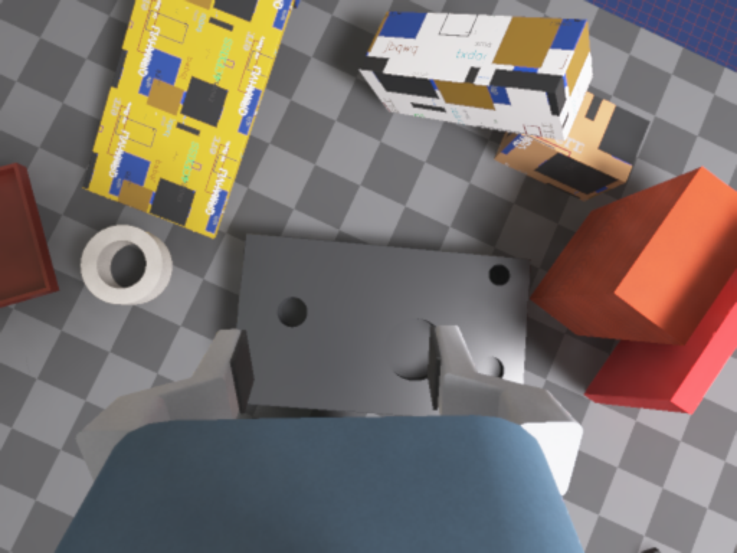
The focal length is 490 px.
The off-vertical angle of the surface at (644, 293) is 90°.
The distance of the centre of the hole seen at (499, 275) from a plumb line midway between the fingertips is 4 inches.
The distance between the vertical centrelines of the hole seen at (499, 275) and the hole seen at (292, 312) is 5 inches.
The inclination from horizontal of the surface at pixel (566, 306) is 90°.
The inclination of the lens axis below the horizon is 85°.
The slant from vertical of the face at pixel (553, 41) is 58°.
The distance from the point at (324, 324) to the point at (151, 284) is 5 inches.
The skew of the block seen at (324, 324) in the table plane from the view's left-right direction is 5°.
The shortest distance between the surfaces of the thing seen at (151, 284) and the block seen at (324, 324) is 2 inches.
